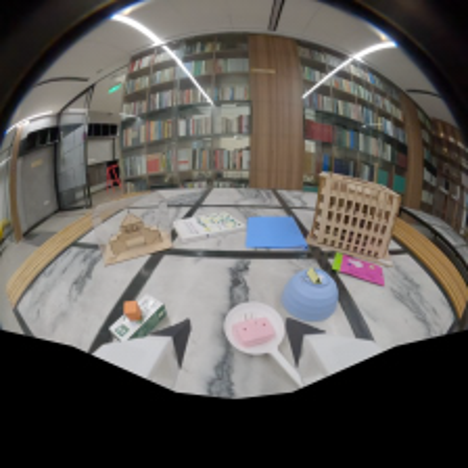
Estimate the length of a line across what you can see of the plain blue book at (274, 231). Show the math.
Actual span ~ 22.9 cm
Edges: (247, 231), (299, 231)
Apparent span = 299 - 247 = 52 px
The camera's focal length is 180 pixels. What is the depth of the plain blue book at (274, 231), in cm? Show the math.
Distance = focal length * actual span / apparent span = 180 * 22.9 / 52 = 79.3 cm
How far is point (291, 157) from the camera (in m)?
2.160
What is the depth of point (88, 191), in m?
2.867
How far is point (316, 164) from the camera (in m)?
2.194
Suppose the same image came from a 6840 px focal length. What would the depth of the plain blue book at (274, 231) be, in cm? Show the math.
Distance = focal length * actual span / apparent span = 6840 * 22.9 / 52 = 3012.2 cm
